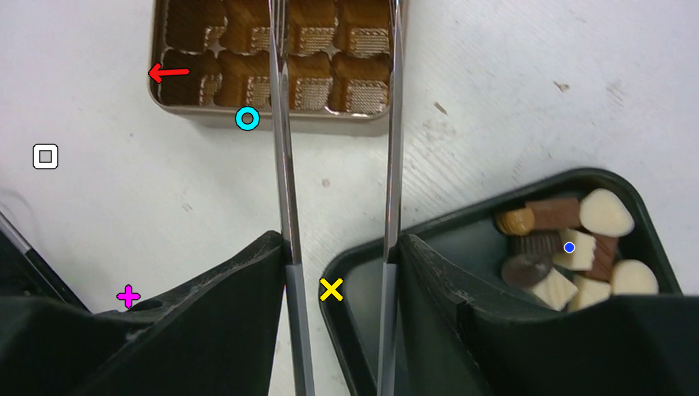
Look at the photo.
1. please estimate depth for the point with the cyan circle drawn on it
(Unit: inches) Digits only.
10.2
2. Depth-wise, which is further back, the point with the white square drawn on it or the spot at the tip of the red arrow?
point with the white square drawn on it
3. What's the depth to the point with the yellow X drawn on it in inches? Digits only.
11.1
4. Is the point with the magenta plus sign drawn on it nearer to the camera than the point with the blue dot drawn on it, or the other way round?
point with the blue dot drawn on it
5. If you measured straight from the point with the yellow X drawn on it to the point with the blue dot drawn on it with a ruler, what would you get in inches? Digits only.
6.9
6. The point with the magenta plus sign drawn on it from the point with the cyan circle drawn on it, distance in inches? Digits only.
8.1
